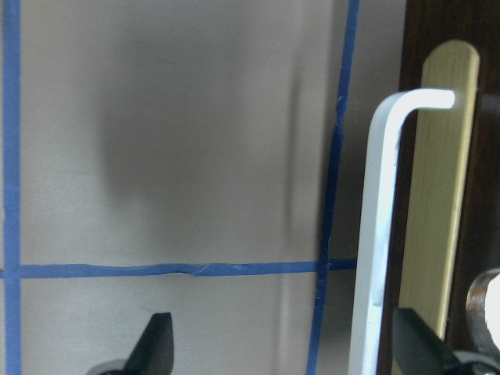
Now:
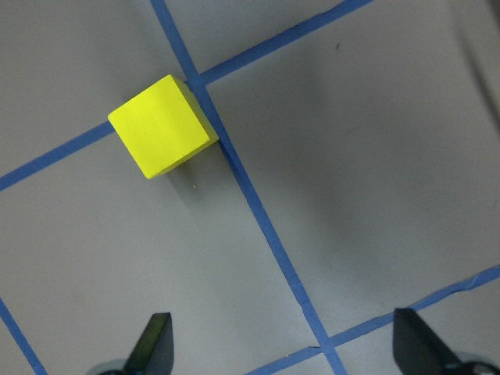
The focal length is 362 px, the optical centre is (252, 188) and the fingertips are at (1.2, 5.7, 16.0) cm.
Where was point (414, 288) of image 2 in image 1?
[144, 252]
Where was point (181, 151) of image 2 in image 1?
out of view
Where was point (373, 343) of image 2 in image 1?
[68, 290]
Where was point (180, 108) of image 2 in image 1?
out of view
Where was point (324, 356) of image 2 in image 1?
[3, 284]
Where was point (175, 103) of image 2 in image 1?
out of view
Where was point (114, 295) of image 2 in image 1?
out of view
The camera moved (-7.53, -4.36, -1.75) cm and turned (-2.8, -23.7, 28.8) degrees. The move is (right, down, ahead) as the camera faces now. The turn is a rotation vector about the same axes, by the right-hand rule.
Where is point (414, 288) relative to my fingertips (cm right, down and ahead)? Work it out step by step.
In image 1: (144, 252)
Lens distortion: small
Corrected for the turn = (144, 252) rotated by (2.8, 23.7, -28.8) degrees = (330, 240)
Shift in x = 330 - 414 = -84 px
Pixels from centre = 330 - 252 = 78 px
Depth = (focal length * move right - pixels from centre * move ahead) / shift = (362 * (-7.53) - 78 * (-1.75)) / (-84) = (-2725.86 - (-136.5)) / (-84) = -2589.36 / (-84) = 30.8 cm
Right of the camera = (x - centre x) * depth / focal length = (414 - 252) * 30.8 / 362 = 13.8 cm
Down from the camera = (y - centre y) * depth / focal length = (288 - 188) * 30.8 / 362 = 8.5 cm
From the fingertips = (right, down, depth) - fingertips = (13.8, 8.5, 30.8) - (1.2, 5.7, 16.0) = (12.6, 2.8, 14.8) cm
If I closed now, would that point be between the fingertips? no
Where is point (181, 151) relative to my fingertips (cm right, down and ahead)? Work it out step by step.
In image 1: out of view, so can't triangulate
Depth by eye: about 24.1 cm
Right of the camera = (x - centre x) * depth / focal length = (181 - 252) * 24.1 / 362 = -4.7 cm
Down from the camera = (y - centre y) * depth / focal length = (151 - 188) * 24.1 / 362 = -2.5 cm
From the fingertips = (right, down, depth) - fingertips = (-4.7, -2.5, 24.1) - (1.2, 5.7, 16.0) = (-5.9, -8.2, 8.1) cm
If I closed now, would that point be between the fingertips? no
